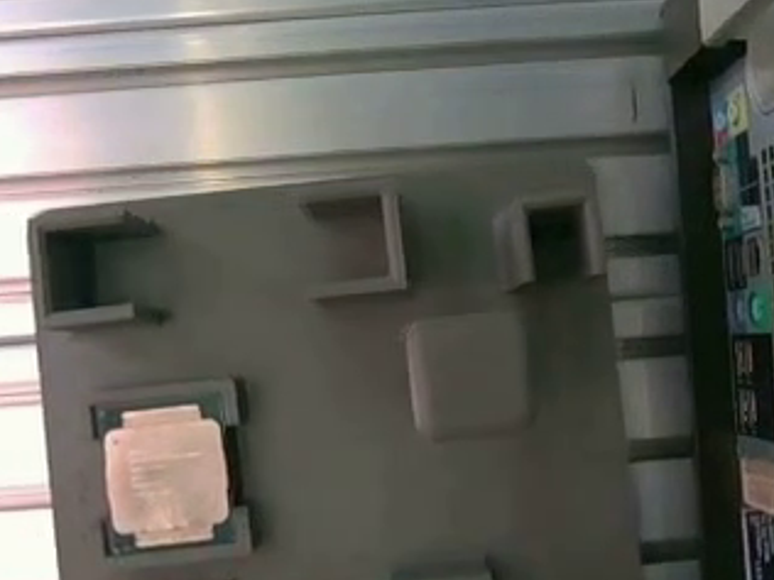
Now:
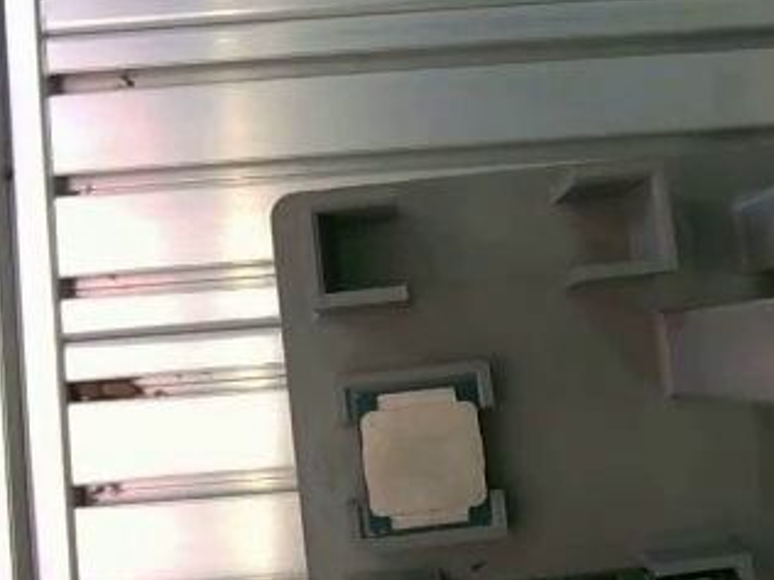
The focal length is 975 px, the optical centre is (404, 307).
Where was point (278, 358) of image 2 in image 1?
[37, 374]
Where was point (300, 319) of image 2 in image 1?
[51, 336]
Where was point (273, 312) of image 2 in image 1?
[32, 328]
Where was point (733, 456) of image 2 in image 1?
[491, 474]
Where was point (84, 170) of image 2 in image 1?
out of view
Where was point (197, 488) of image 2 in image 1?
out of view
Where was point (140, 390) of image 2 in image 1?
out of view
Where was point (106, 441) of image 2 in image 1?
out of view
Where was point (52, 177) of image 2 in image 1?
out of view
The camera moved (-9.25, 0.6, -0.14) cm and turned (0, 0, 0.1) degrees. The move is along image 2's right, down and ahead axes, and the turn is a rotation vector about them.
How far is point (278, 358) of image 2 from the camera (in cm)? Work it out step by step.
Same point in image 1: (37, 374)
Lens distortion: small
With the camera's turn undone = (37, 374) rotated by (0, 0, -0.1) degrees = (37, 375)
Disparity in x = 37 - 278 = -241 px
Pixels from centre = 37 - 404 = -367 px
Depth = (focal length * move right - pixels from centre * move ahead) / disparity = (975 * (-9.25) - (-367) * (-0.14)) / (-241) = (-9018.75 - 51.38) / (-241) = -9070.13 / (-241) = 37.6 cm
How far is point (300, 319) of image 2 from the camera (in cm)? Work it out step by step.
Same point in image 1: (51, 336)
Lens distortion: small
With the camera's turn undone = (51, 336) rotated by (0, 0, -0.1) degrees = (51, 337)
Disparity in x = 51 - 300 = -249 px
Pixels from centre = 51 - 404 = -353 px
Depth = (focal length * move right - pixels from centre * move ahead) / disparity = (975 * (-9.25) - (-353) * (-0.14)) / (-249) = (-9018.75 - 49.42) / (-249) = -9068.17 / (-249) = 36.4 cm
